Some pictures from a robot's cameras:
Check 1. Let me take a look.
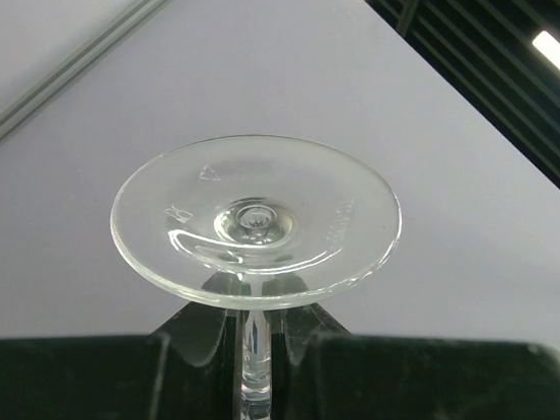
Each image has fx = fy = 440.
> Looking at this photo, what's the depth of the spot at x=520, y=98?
233.8 cm
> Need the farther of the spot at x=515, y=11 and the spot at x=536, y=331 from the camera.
the spot at x=515, y=11
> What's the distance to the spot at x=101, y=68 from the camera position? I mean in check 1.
80.7 cm
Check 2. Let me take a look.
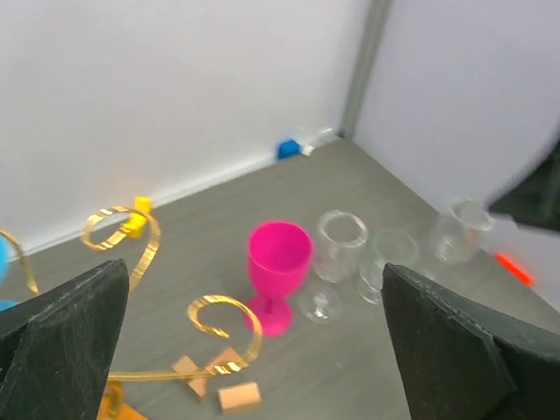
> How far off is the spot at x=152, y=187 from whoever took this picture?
79.9 cm
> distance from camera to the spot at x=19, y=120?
57.7 cm
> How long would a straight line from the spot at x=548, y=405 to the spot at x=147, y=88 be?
68.4 cm
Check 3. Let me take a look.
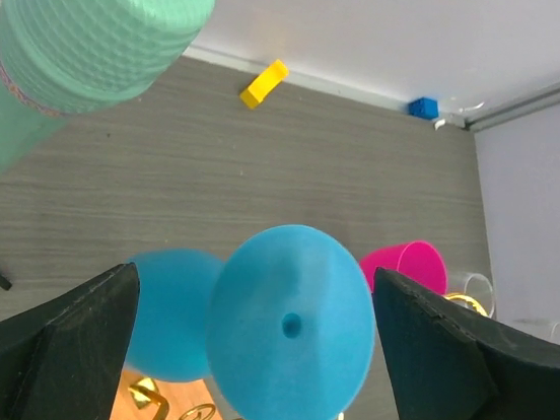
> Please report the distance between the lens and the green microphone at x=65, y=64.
10.9 cm
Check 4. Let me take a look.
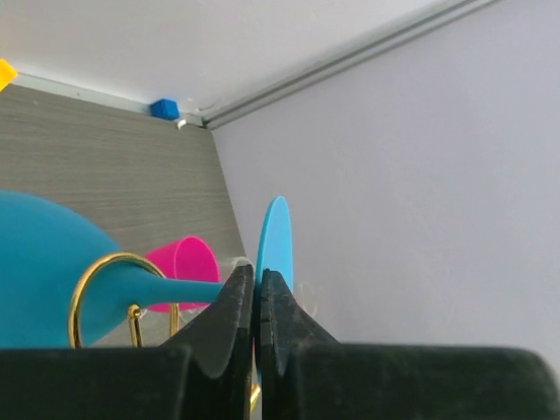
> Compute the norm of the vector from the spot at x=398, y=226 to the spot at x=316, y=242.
16.9 cm
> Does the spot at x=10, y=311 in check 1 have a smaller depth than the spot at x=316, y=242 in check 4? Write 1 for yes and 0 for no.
1
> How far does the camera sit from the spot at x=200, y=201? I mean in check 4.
84.9 cm
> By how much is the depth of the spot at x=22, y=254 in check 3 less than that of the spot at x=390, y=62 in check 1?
37.6 cm
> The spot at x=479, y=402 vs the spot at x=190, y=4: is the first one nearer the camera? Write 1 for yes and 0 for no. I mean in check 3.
1
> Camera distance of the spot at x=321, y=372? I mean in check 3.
16.4 cm
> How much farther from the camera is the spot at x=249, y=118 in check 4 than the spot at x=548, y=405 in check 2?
89.2 cm
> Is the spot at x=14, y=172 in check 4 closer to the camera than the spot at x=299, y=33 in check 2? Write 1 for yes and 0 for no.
1
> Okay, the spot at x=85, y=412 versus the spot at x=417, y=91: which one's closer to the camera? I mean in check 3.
the spot at x=85, y=412
